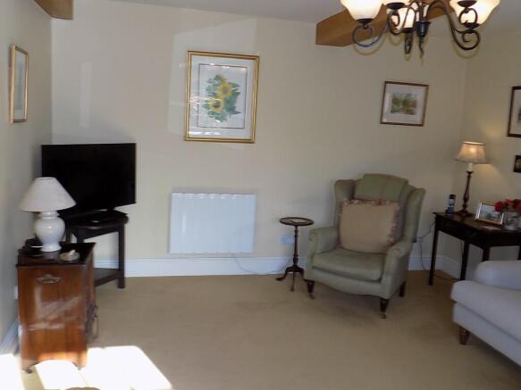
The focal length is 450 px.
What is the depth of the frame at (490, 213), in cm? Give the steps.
Endpoints: (476, 210), (503, 217)
Actual size ~ 25.2 cm
Size in pixels = sqrt((503 - 476)**2 + (217 - 210)**2) = 28 px
Depth = focal length * actual size / size in pixels = 450 * 25.2 / 28 = 405.0 cm
